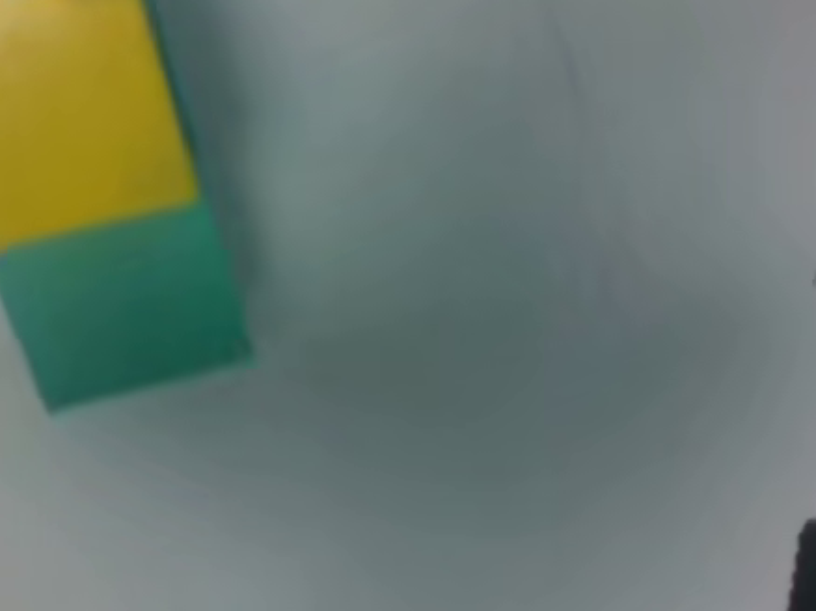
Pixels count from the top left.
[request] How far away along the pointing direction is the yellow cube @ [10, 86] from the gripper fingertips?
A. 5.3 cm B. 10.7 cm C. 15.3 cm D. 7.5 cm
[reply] D
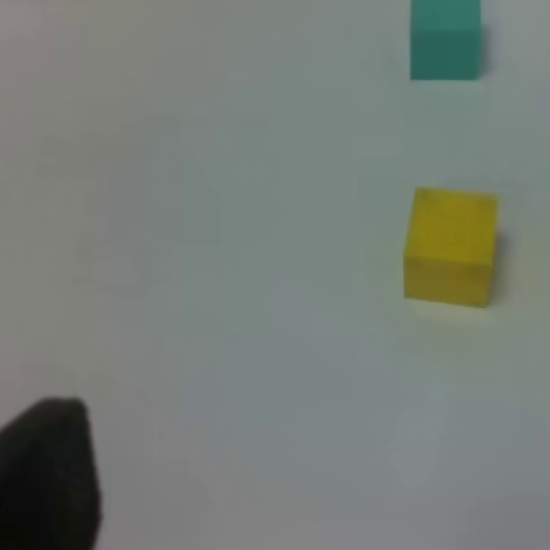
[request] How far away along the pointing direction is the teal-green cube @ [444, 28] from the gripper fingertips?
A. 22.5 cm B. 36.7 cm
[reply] B
